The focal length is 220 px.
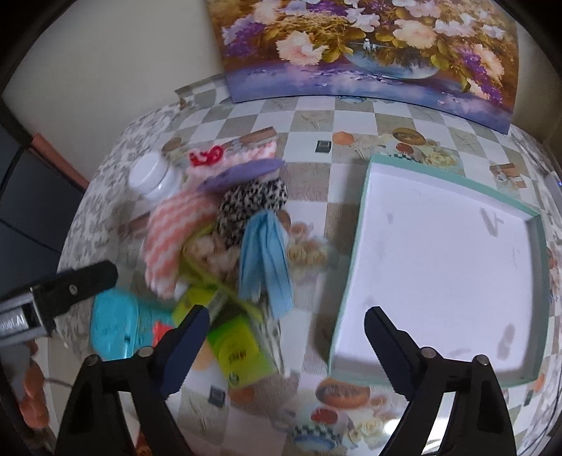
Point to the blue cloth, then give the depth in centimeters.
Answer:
(265,259), 17.2 centimeters

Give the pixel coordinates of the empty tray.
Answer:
(355, 266)

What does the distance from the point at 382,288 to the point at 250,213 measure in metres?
0.153

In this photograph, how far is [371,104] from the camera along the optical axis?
29.1 cm

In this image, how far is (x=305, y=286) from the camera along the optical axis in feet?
0.703

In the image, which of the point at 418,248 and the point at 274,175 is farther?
the point at 274,175

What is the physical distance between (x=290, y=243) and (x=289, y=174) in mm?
97

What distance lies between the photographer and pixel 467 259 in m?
0.179

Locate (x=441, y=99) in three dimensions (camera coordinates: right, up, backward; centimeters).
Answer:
(28.3, 26.7, -24.3)

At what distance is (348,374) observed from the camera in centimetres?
17.2

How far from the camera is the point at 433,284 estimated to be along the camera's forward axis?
181mm

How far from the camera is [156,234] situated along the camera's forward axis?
183mm

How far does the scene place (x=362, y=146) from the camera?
261mm

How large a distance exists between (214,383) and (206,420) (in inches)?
2.18

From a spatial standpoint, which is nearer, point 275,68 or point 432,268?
point 432,268

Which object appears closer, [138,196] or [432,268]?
[432,268]

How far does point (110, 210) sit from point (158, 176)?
28.2 centimetres

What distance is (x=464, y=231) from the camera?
18.9cm

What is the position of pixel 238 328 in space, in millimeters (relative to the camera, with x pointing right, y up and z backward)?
(-44, -76, -190)
